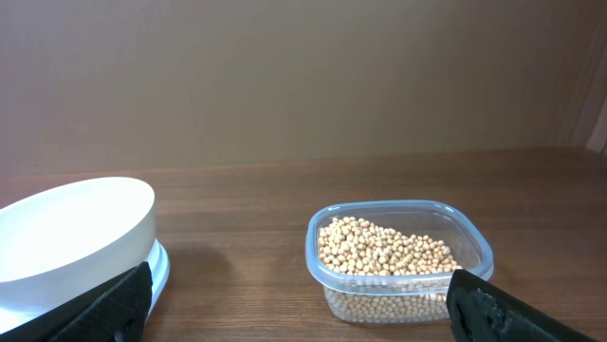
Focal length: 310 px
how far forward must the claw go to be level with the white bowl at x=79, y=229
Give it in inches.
9 in.
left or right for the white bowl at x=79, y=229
Left.
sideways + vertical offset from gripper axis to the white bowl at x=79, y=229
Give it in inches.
10 in left, 6 in down.
